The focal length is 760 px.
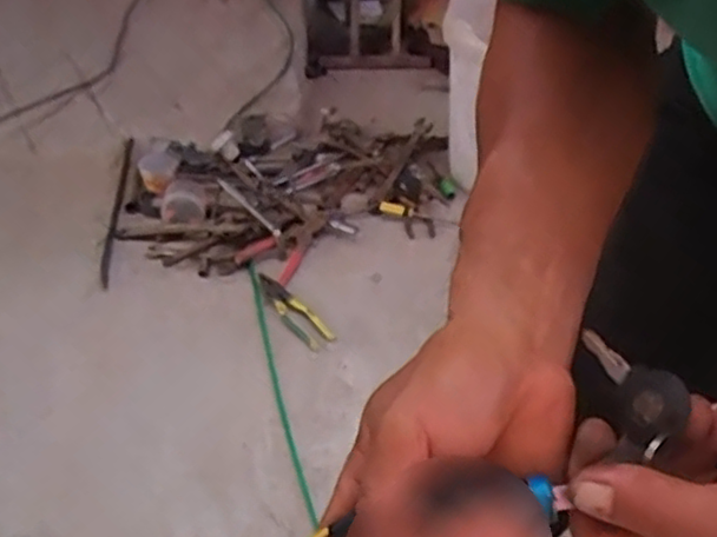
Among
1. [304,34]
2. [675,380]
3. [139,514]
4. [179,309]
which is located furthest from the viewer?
[304,34]

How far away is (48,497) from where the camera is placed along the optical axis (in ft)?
4.036

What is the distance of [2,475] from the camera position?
1196mm

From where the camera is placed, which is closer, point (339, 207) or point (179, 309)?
point (179, 309)

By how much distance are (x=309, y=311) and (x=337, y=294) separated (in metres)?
0.066

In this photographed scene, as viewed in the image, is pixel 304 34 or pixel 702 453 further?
pixel 304 34

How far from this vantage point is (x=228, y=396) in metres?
1.269

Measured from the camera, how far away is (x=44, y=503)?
1225mm

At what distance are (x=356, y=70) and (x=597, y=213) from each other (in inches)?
75.34

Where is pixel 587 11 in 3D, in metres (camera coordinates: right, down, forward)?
(0.114, -0.126, 0.399)

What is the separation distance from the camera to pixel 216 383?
1.297m

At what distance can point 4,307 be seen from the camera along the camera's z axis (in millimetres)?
1444

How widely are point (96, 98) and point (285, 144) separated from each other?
0.617 m

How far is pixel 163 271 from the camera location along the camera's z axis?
1.511m

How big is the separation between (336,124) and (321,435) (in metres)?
1.009

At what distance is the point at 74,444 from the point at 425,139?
99.8 cm

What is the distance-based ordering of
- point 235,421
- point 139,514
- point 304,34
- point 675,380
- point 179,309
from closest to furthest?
point 675,380 → point 139,514 → point 235,421 → point 179,309 → point 304,34

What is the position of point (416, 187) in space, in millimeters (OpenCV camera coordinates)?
(123, -167, 1653)

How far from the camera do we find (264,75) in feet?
7.074

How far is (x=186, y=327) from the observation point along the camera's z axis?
1.404 meters

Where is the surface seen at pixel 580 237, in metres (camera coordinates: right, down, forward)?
(0.104, -0.014, 0.362)

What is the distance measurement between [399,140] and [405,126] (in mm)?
96
